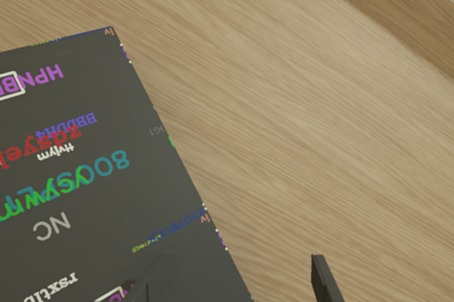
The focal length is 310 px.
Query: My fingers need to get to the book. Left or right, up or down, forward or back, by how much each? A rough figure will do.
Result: 7 cm to the left; 4 cm up; 1 cm forward
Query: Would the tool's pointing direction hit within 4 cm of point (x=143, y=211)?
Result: no
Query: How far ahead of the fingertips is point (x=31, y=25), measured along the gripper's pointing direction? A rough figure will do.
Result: 6 cm
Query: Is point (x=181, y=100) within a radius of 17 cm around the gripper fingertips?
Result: yes
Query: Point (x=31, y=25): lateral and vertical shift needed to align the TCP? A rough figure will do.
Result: 13 cm to the left; 13 cm up
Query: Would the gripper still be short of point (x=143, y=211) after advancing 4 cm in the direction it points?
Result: no
